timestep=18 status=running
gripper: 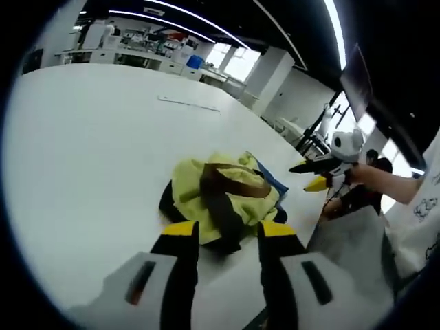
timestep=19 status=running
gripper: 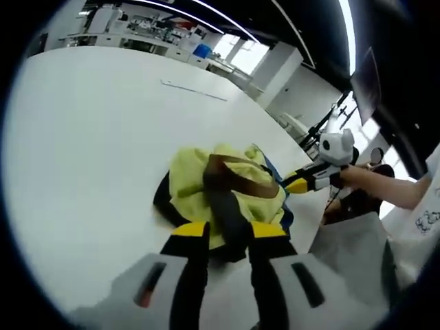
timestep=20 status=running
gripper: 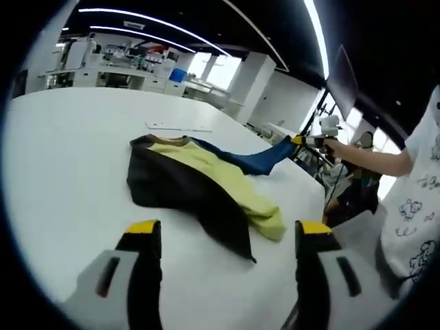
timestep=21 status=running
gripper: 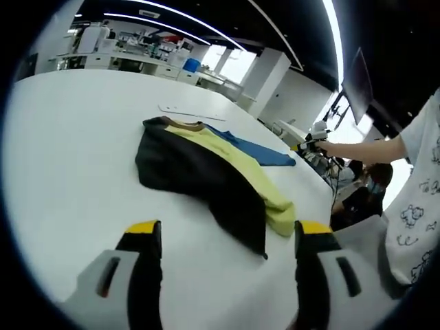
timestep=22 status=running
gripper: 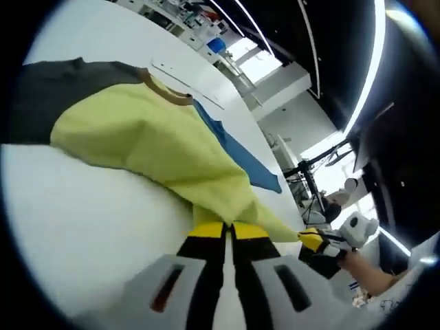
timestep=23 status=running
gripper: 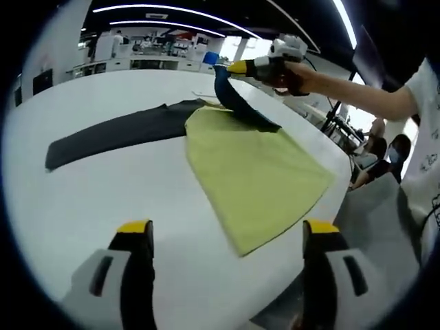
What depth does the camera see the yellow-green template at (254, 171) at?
About 10.3 inches

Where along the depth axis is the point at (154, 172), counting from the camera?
About 7.6 inches

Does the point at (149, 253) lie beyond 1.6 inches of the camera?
Yes

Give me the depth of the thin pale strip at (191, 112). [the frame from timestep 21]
About 19.9 inches

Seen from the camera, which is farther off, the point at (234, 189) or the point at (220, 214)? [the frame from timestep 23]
The point at (234, 189)

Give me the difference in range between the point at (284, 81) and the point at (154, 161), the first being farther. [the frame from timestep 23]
About 3.4 inches

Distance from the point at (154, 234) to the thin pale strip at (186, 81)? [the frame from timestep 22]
About 14.9 inches

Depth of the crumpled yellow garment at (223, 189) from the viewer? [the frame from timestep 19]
About 5.9 inches

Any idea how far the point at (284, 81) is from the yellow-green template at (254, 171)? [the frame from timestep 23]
About 9.2 inches

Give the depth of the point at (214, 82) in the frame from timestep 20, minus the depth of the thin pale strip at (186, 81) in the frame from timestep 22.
206.9 inches

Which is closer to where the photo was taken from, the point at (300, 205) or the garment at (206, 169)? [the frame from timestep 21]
The garment at (206, 169)

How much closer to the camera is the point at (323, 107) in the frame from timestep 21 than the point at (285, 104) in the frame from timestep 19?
32.7 inches

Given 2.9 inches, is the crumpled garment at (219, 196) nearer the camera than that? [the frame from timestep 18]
No

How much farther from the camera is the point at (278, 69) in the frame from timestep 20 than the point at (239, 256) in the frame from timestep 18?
168.1 inches

